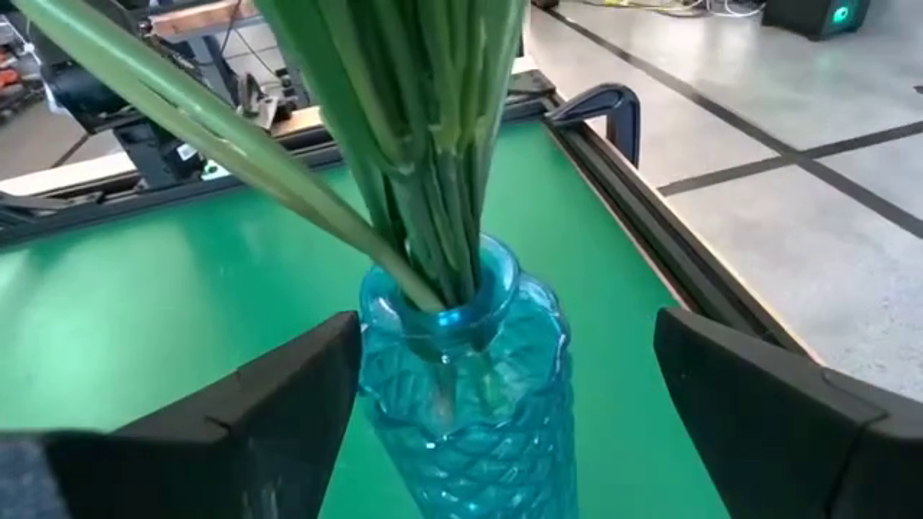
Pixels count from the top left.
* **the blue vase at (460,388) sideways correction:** 1.0 centimeters left
